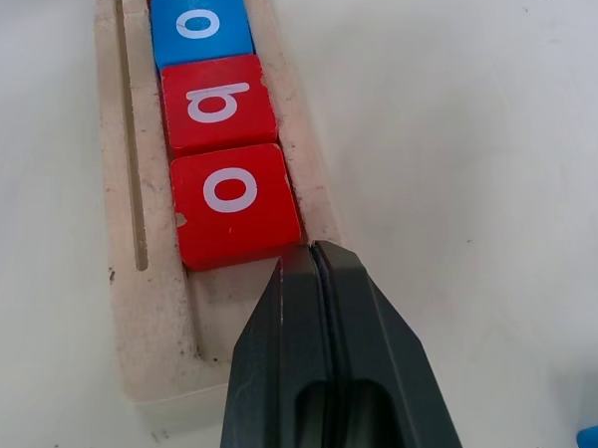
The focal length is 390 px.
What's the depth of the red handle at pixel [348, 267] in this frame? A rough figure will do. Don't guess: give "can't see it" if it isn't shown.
can't see it
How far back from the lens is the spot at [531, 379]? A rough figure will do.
Looks like 10 cm.
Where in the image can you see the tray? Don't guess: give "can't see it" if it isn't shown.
[159, 313]
